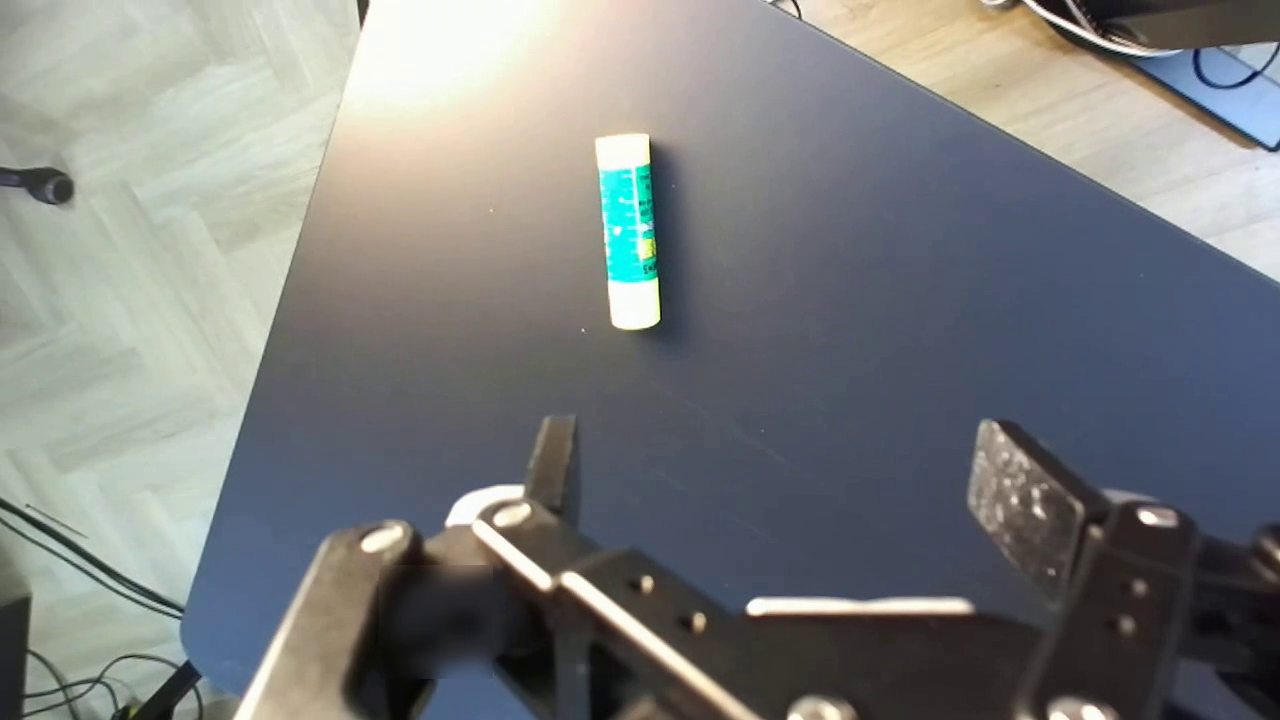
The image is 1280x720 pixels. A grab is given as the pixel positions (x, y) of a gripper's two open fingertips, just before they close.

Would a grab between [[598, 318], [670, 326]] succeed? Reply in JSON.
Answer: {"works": false, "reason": "off_balance"}

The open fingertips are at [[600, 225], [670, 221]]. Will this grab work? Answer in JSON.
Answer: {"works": true}

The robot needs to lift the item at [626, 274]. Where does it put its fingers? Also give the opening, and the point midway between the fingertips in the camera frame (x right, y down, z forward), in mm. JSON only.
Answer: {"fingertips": [[597, 231], [675, 229]], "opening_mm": 50, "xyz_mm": [-5, -85, 463]}

